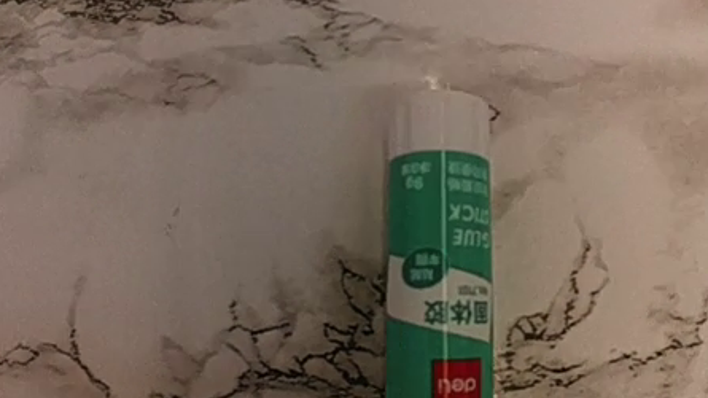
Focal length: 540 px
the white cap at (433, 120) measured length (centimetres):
2
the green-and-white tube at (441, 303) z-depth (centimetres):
9
